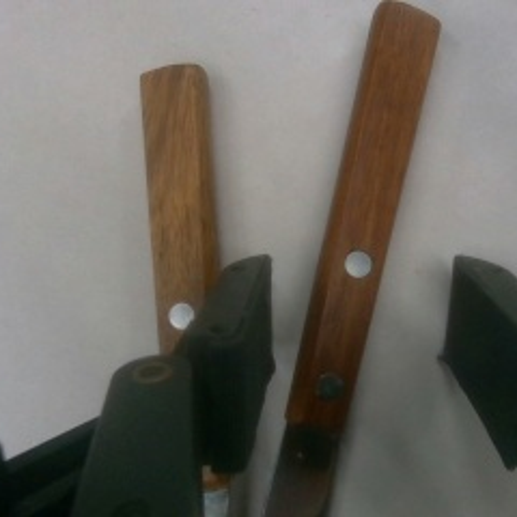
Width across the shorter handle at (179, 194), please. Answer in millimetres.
15
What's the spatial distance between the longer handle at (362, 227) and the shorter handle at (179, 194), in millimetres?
43
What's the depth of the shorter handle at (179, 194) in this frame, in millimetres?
108
